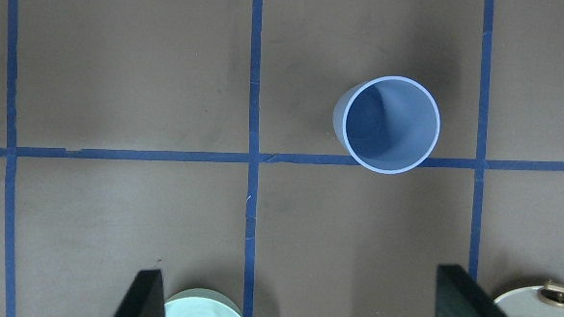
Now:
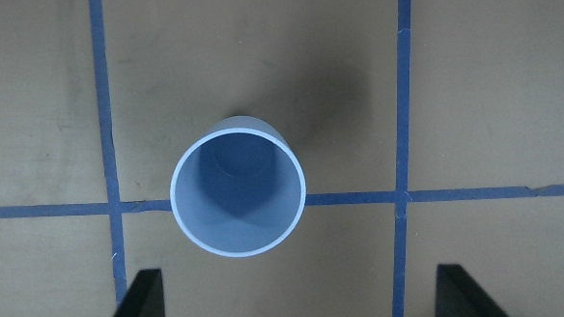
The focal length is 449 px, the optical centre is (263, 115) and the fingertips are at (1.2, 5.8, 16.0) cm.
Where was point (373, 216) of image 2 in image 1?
[457, 178]
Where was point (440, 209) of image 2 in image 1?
[511, 176]
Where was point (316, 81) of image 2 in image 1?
[418, 67]
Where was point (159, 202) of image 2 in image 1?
[289, 155]
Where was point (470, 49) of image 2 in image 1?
[537, 51]
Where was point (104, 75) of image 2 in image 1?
[258, 51]
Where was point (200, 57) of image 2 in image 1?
[331, 42]
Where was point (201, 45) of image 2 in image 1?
[333, 33]
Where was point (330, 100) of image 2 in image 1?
[428, 82]
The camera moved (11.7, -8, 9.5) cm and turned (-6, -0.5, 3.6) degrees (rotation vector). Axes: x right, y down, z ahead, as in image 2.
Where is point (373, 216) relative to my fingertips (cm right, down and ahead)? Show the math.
Same point in image 1: (457, 178)
Lens distortion: small
Corrected for the turn = (457, 178) rotated by (6, 0.5, -3.6) degrees = (462, 118)
Parallax in y = 118 - 216 = -98 px
Pixels from centre = 118 - 115 = 3 px
Depth = (focal length · move down - pixels from centre · move ahead) / parallax = (449 · (-8) - 3 · 9.5) / (-98) = (-3592 - 28.5) / (-98) = -3620.5 / (-98) = 36.9 cm
Right of the camera = (x - centre x) · depth / focal length = (373 - 263) · 36.9 / 449 = 9.0 cm
Down from the camera = (y - centre y) · depth / focal length = (216 - 115) · 36.9 / 449 = 8.3 cm
From the fingertips = (right, down, depth) - fingertips = (9.0, 8.3, 36.9) - (1.2, 5.8, 16.0) = (7.8, 2.5, 20.9) cm
Would the fingertips close on that exact spot? no
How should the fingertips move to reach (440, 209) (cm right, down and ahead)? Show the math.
Same point in image 1: (511, 176)
Lens distortion: small
Corrected for the turn = (511, 176) rotated by (6, 0.5, -3.6) degrees = (516, 113)
Parallax in y = 113 - 209 = -96 px
Pixels from centre = 113 - 115 = -2 px
Depth = (focal length · move down - pixels from centre · move ahead) / parallax = (449 · (-8) - (-2) · 9.5) / (-96) = (-3592 - (-19)) / (-96) = -3573 / (-96) = 37.2 cm
Right of the camera = (x - centre x) · depth / focal length = (440 - 263) · 37.2 / 449 = 14.7 cm
Down from the camera = (y - centre y) · depth / focal length = (209 - 115) · 37.2 / 449 = 7.8 cm
From the fingertips = (right, down, depth) - fingertips = (14.7, 7.8, 37.2) - (1.2, 5.8, 16.0) = (13.5, 2.0, 21.2) cm
Would the fingertips close on that exact spot? no
